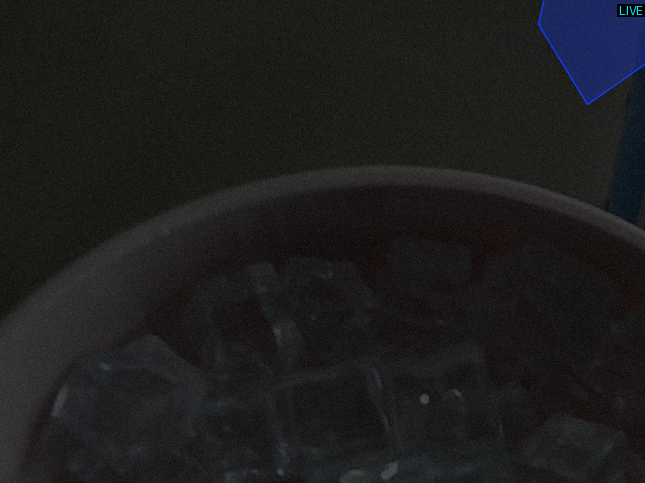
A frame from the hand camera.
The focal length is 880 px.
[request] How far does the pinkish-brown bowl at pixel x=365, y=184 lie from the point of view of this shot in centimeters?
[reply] roughly 15.8 cm
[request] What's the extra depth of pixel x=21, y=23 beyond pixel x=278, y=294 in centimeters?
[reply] roughly 4.8 cm
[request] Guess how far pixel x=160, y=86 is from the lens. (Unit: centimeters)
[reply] roughly 26.0 cm
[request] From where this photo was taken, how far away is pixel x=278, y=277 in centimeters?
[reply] roughly 21.4 cm
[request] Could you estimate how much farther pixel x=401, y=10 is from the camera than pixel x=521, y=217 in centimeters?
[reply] roughly 8.7 cm
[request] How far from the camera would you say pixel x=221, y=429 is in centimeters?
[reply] roughly 20.6 cm
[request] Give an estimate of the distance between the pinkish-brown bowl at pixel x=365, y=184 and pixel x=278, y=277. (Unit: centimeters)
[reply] roughly 6.1 cm
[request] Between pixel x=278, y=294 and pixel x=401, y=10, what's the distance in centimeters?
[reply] roughly 9.8 cm
